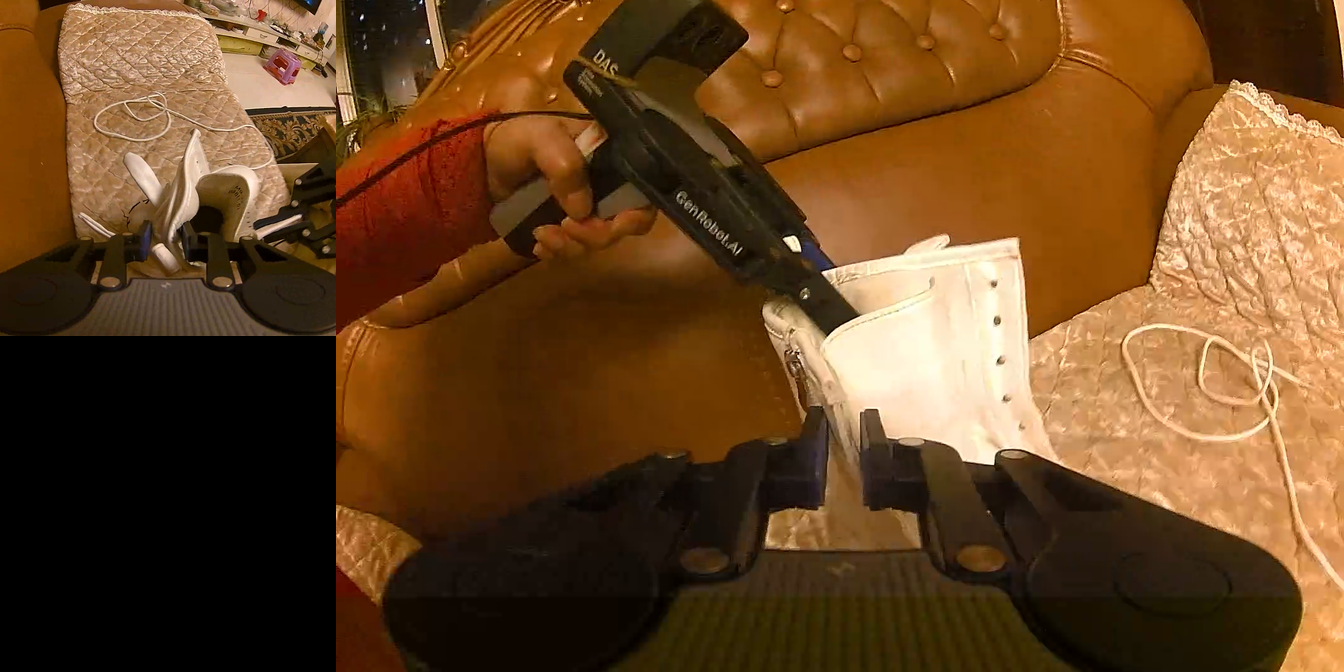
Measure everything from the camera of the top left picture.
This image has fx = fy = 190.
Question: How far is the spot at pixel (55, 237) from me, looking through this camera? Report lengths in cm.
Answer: Somewhere near 25.1 cm.

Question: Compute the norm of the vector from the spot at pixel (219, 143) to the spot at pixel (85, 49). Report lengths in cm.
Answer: approx 43.8 cm

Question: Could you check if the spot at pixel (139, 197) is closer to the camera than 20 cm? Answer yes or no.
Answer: no

